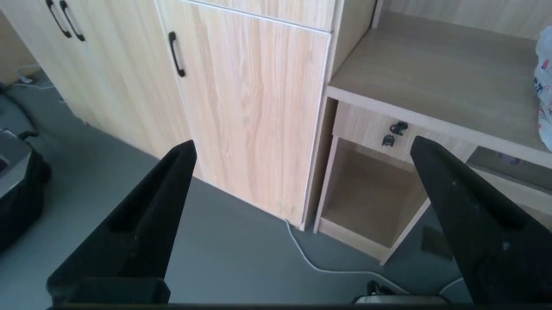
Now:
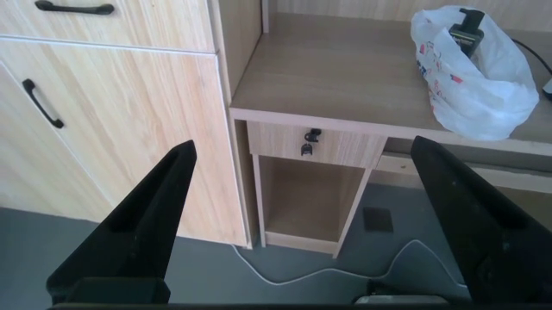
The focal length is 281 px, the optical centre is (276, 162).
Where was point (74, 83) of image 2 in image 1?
[205, 40]
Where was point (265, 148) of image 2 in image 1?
[347, 132]
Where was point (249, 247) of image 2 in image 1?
[301, 228]
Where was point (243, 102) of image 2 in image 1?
[341, 83]
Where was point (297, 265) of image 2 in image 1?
[342, 259]
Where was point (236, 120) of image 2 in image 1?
[329, 99]
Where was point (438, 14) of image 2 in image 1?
out of view
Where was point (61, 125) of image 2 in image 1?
[183, 74]
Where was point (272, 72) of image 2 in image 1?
[372, 63]
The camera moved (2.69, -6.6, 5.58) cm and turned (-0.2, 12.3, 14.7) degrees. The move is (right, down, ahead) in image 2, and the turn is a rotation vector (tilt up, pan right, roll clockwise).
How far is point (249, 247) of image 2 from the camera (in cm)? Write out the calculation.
In image 1: (301, 228)
Lens distortion: small
Without the rotation = (301, 228) rotated by (0.2, -12.3, -14.7) degrees = (257, 226)
Parallax in y = 226 - 247 = -21 px
Pixels from centre = 226 - 162 = 64 px
Depth = (focal length * move down - pixels from centre * move ahead) / parallax = (281 * (-6.6) - 64 * 5.58) / (-21) = (-1854.6 - 357.12) / (-21) = -2211.72 / (-21) = 105.3 cm
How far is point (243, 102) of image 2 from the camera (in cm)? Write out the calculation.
In image 1: (341, 83)
Lens distortion: small
Without the rotation = (341, 83) rotated by (0.2, -12.3, -14.7) degrees = (259, 77)
Parallax in y = 77 - 102 = -25 px
Pixels from centre = 77 - 162 = -85 px
Depth = (focal length * move down - pixels from centre * move ahead) / parallax = (281 * (-6.6) - (-85) * 5.58) / (-25) = (-1854.6 - (-474.3)) / (-25) = -1380.3 / (-25) = 55.2 cm
